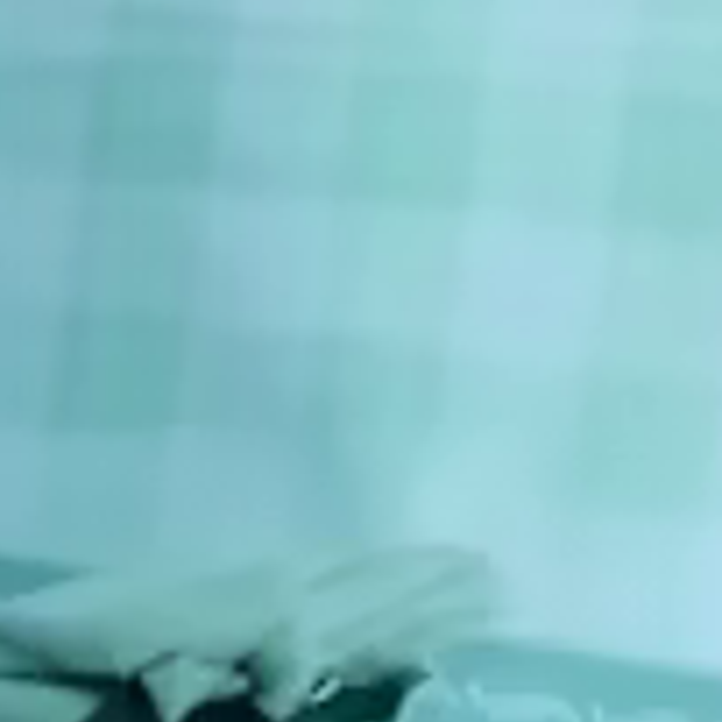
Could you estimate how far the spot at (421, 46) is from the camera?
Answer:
49.5 cm.
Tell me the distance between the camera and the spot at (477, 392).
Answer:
49.2 cm.
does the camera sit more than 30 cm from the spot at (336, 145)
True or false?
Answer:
True.
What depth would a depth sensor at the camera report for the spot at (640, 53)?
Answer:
49.2 cm.
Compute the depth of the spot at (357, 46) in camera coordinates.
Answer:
49.7 cm.
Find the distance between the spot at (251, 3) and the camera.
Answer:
50.0 cm.
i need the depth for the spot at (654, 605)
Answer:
48.5 cm.
